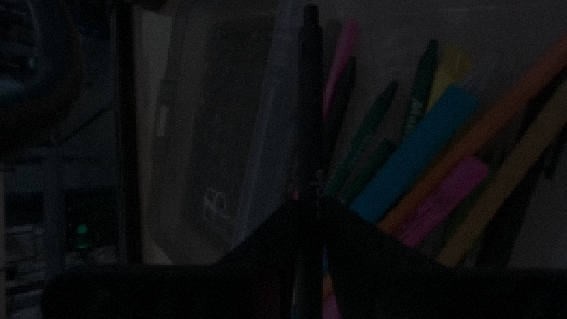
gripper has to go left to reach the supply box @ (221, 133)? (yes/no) Yes
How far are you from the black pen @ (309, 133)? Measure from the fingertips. ~0.031 m
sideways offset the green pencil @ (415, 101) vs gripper Right by 0.048 m
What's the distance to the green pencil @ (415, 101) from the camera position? ~0.128 m
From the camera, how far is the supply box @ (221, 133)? ~0.242 m
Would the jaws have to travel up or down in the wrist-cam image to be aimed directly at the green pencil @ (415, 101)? Up
